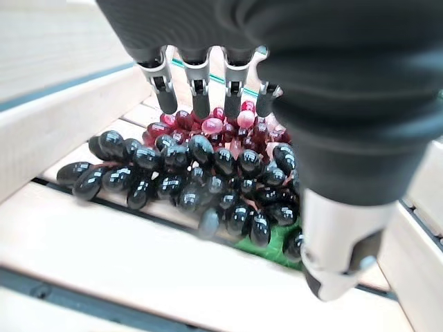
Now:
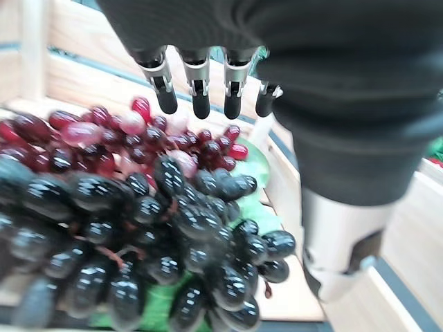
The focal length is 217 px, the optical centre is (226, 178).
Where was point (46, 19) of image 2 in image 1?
hidden
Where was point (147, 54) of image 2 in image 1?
on the gripper
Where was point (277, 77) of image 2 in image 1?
on the gripper
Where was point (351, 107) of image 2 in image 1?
on the gripper
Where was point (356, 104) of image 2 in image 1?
on the gripper
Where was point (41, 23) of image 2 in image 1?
hidden
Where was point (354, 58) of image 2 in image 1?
on the gripper
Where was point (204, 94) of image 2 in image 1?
on the gripper
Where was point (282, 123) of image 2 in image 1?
on the gripper
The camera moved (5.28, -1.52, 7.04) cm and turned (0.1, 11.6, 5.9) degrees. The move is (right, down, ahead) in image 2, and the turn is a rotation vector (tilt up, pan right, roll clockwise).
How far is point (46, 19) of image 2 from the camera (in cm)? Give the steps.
Same point in image 1: hidden, so can't triangulate
Estimated depth ~ 27.8 cm
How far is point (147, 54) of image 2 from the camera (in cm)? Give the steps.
Same point in image 1: it moves with the camera, so can't triangulate
Estimated depth ~ 10.6 cm
